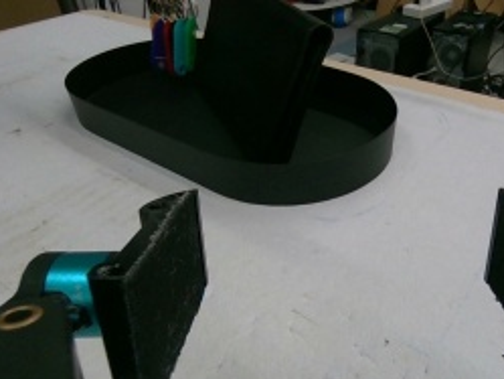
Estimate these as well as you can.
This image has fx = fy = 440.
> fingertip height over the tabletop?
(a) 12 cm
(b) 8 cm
b
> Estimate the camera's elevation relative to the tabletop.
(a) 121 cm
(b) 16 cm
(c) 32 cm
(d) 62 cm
b
